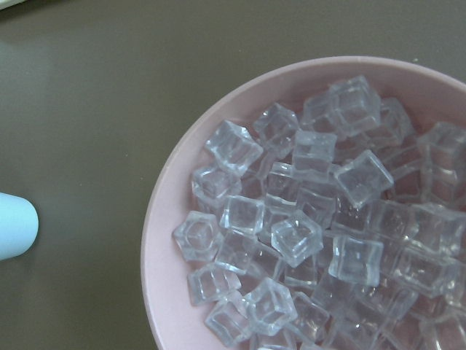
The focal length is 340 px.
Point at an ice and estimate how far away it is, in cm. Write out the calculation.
Pixel: (198, 236)
Edges: (173, 235), (222, 237)
Size in the image = sqrt((222 - 173)^2 + (237 - 235)^2) = 49 px
Real size ≈ 3.1 cm
Depth = focal length * real size / size in the image = 340 * 3.1 / 49 = 21.5 cm
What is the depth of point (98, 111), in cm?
32.6
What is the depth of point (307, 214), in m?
0.209
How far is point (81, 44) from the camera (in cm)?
34.3
